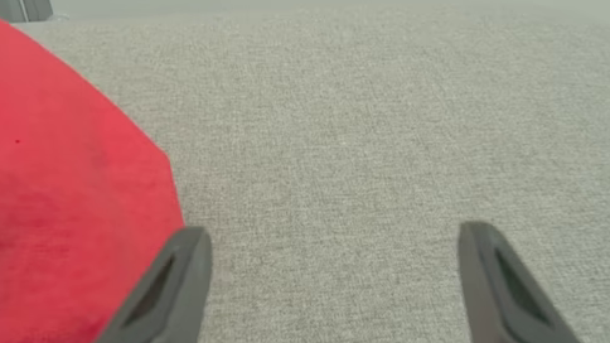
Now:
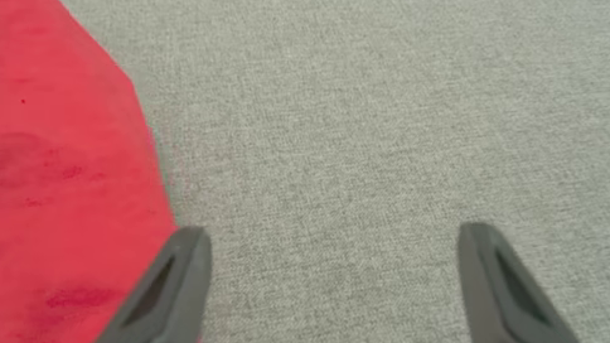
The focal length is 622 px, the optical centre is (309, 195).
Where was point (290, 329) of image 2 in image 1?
out of view
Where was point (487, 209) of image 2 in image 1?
hidden
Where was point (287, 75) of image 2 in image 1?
[341, 161]
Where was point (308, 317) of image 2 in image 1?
out of view
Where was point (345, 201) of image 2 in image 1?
[394, 283]
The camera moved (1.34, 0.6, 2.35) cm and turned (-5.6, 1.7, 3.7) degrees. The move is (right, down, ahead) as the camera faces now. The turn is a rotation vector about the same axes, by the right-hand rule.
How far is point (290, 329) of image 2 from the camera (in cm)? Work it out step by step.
In image 1: out of view, so can't triangulate
Depth by eye ≈ 17.5 cm
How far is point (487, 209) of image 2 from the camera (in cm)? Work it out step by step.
In image 1: hidden, so can't triangulate
Depth by eye ≈ 20.7 cm
